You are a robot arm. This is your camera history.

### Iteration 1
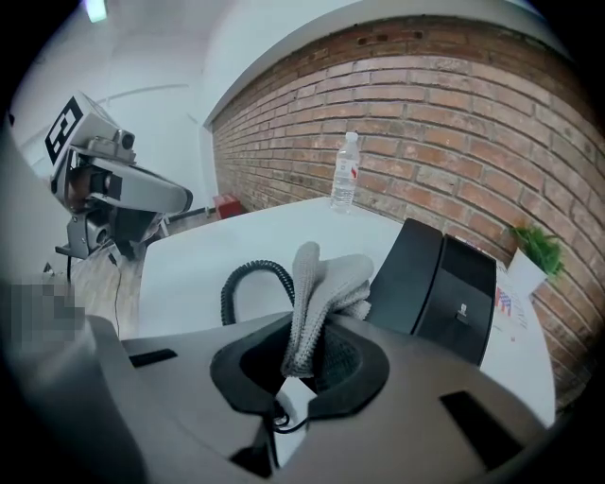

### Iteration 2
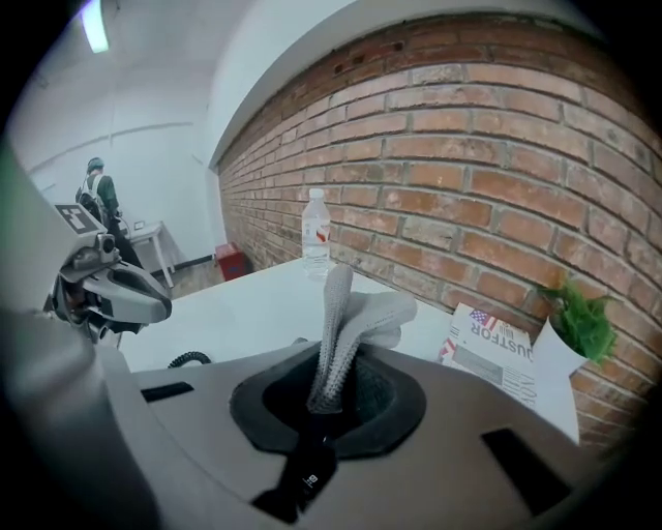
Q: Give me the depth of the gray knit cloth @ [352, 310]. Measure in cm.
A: 10.4
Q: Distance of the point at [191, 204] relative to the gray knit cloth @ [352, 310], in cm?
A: 283.1
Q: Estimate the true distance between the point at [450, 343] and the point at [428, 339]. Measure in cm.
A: 5.4

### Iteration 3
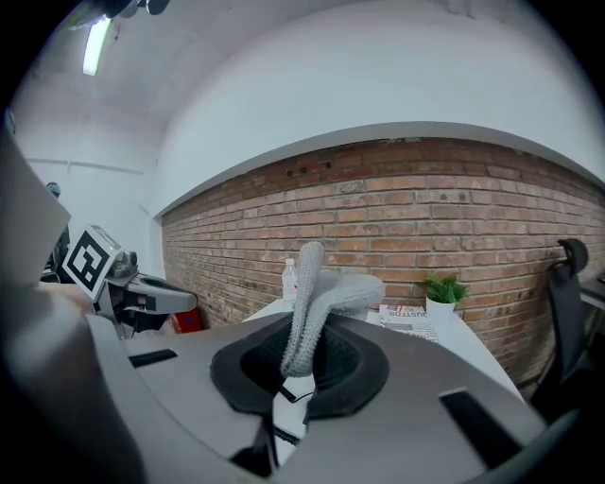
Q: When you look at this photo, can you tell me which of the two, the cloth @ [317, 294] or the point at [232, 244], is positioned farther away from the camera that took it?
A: point at [232, 244]
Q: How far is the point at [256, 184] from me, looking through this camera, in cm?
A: 76.2
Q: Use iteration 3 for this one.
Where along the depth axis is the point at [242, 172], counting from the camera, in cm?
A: 72.5
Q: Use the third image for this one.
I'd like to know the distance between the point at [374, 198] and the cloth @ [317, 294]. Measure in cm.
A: 53.5
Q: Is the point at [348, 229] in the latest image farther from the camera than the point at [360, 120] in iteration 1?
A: yes
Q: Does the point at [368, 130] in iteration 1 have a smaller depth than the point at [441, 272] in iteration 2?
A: no
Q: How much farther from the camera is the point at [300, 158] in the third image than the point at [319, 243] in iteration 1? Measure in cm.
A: 35.7
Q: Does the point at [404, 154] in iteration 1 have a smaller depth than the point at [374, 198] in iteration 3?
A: yes
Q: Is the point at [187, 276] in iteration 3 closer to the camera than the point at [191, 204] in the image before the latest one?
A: yes
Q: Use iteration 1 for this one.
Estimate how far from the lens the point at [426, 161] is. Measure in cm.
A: 28.8
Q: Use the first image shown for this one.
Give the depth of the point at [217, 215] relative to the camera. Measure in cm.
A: 122.7
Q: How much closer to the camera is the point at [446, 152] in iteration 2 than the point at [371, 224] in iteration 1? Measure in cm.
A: 15.8
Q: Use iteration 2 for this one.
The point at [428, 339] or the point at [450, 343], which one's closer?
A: point at [450, 343]
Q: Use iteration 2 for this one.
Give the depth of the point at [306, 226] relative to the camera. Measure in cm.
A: 35.5
